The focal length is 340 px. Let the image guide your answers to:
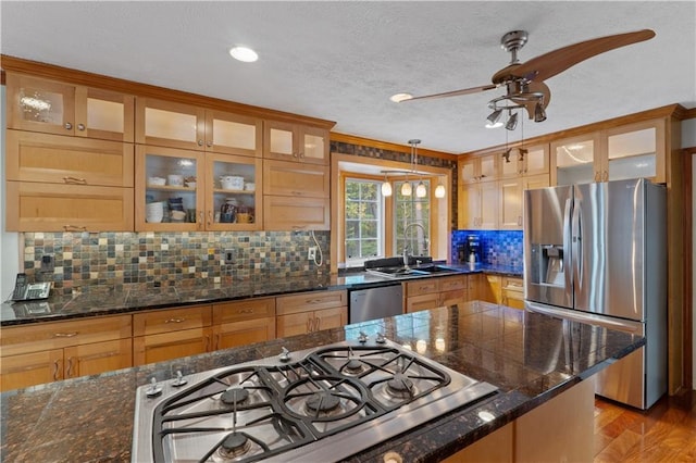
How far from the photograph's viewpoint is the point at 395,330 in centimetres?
154

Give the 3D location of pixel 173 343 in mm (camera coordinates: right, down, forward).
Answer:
(-1148, 741, 2230)

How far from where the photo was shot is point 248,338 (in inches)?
98.3

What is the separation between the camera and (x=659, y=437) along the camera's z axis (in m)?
2.30

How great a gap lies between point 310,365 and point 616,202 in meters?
2.81

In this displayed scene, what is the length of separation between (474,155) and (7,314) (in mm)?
4527

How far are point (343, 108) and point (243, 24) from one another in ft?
4.03

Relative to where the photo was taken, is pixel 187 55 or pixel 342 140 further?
pixel 342 140

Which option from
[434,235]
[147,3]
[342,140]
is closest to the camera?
[147,3]

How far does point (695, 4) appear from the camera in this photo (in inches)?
58.6

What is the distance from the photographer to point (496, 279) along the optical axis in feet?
12.9

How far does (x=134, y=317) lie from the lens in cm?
210

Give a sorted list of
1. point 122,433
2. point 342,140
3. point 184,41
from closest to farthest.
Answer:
point 122,433 → point 184,41 → point 342,140

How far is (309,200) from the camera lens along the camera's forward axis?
10.2 feet

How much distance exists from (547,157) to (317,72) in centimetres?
275

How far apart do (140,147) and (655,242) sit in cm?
396

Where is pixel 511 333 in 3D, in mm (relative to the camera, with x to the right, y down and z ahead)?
(726, 451, 1503)

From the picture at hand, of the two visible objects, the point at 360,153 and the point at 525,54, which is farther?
the point at 360,153

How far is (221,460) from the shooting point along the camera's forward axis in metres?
0.68

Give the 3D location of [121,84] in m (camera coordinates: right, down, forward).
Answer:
(-1.53, -1.00, 2.29)

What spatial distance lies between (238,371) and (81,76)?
2.27 meters

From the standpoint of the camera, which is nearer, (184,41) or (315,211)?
(184,41)

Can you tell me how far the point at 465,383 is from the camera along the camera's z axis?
988mm
